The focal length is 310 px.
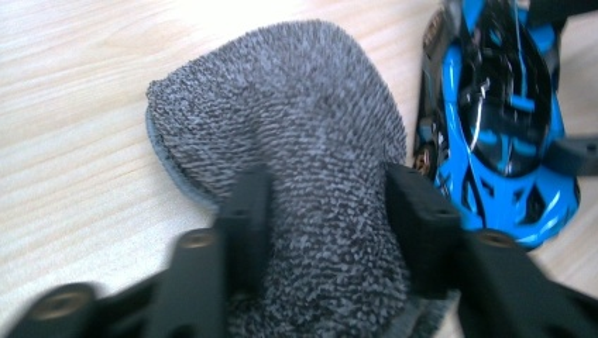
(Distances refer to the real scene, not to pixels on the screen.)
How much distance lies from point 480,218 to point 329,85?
0.089 metres

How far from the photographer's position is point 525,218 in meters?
0.129

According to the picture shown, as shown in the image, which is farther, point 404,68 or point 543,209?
point 404,68

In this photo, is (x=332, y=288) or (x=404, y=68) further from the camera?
(x=404, y=68)

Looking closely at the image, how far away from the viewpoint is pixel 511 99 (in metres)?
0.136

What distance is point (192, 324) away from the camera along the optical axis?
4.7 centimetres

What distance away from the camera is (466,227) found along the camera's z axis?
0.127 meters

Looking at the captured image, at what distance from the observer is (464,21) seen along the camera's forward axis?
0.157m

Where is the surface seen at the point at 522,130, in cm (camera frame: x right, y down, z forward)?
(10.1, -1.8, 13.7)

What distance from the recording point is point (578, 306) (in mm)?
51

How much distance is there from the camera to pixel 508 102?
5.36 inches

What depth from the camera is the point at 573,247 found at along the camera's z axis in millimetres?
148

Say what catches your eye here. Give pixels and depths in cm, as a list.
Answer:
- grey knit cloth (282,133): 8.6 cm

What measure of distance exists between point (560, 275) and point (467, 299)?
0.397ft

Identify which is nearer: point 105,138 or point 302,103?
point 302,103

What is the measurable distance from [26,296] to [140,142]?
73mm

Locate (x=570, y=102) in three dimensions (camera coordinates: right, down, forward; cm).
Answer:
(16.3, -4.1, 18.3)

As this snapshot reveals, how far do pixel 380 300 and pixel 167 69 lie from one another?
150 mm
